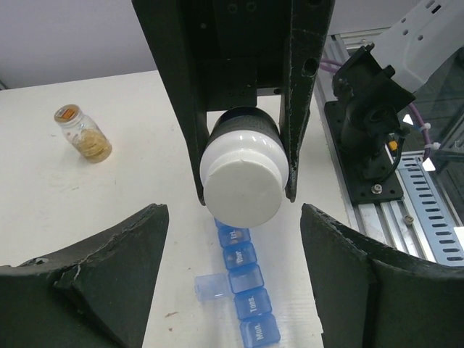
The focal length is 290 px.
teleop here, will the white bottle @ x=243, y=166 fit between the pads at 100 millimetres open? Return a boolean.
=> True
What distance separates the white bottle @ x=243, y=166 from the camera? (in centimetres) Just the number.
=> 13.2
